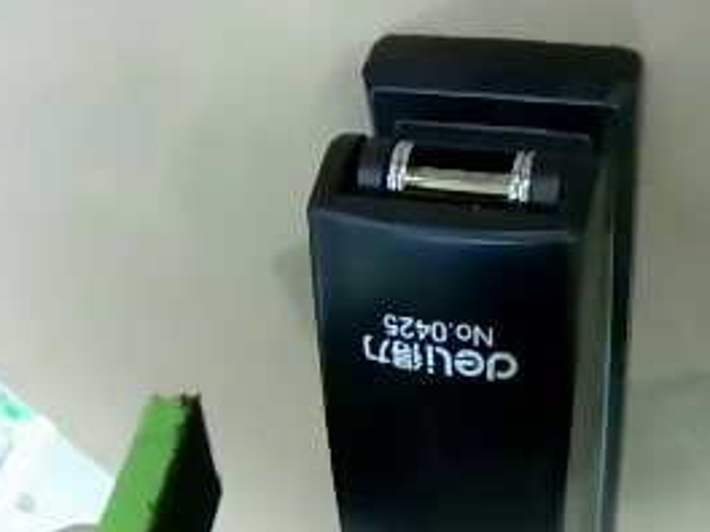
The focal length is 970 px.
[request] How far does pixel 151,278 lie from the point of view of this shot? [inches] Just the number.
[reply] 6.6
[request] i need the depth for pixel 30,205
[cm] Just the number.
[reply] 16.5
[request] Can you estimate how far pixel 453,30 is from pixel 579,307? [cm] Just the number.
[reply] 3.9
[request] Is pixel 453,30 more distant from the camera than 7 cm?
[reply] Yes.
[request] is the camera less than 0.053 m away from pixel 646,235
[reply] No.
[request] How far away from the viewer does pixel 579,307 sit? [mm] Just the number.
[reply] 97
